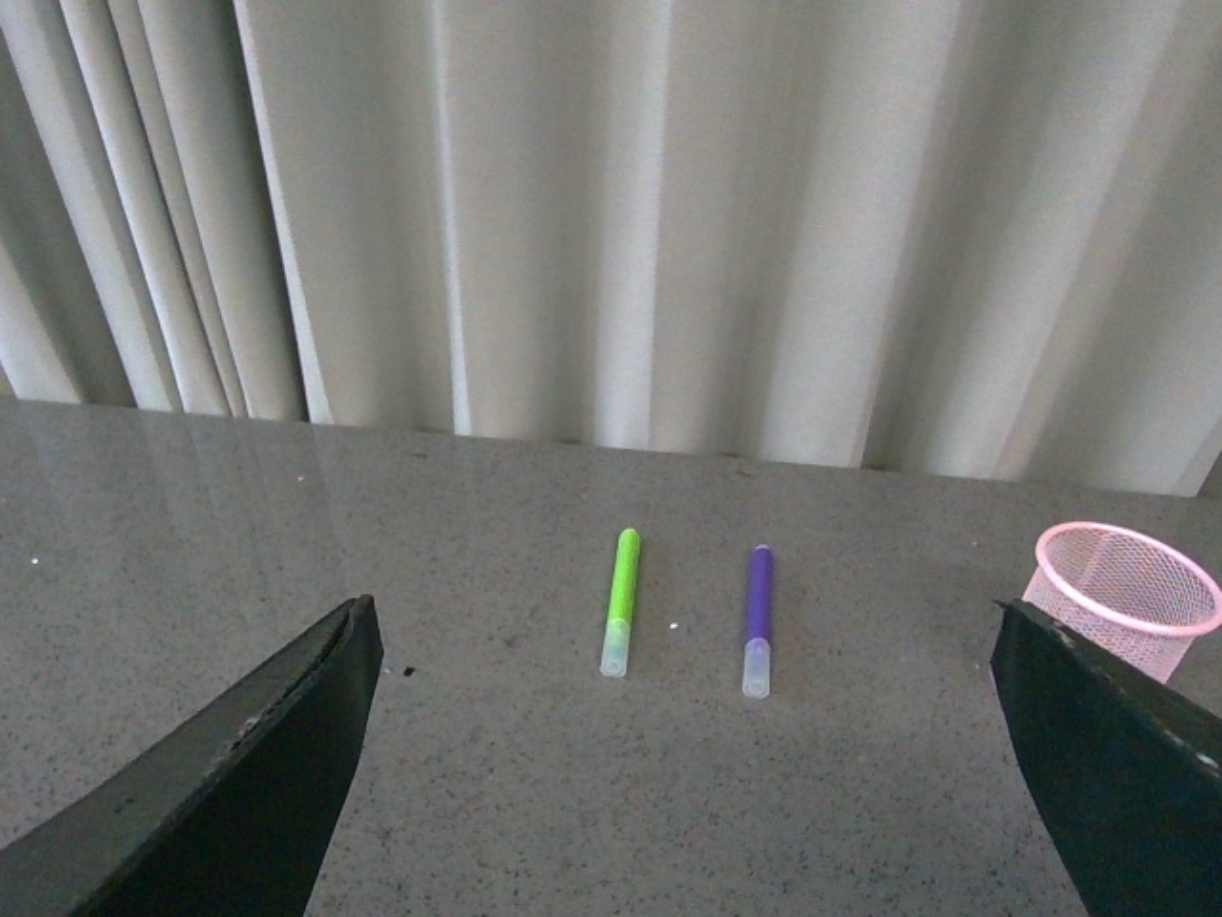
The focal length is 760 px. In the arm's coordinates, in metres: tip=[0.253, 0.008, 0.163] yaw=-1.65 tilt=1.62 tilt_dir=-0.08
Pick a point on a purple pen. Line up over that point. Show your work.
Purple pen: pixel (757, 658)
Going straight down, the gripper lands: below the image
Offset right in the image ≈ 0.087 m
Offset up in the image ≈ 0.277 m
Image right, in the arm's axes = (cos(yaw), sin(yaw)) = (cos(-1.65), sin(-1.65)) = (-0.079, -0.997)
Image up, in the arm's axes = (-sin(yaw), cos(yaw)) = (0.997, -0.079)
Move = offset right × image right + offset up × image up = 0.087 × (-0.079, -0.997) + 0.277 × (0.997, -0.079) = (0.269, -0.109) m
Target = tip + move = (0.253, 0.008) + (0.269, -0.109) = (0.522, -0.101) m
Distance to move = √(0.269² + (-0.109)²) = 0.290 m
Lined up before the move (within 0.02 m)? 0.290 ≥ 0.02, so no
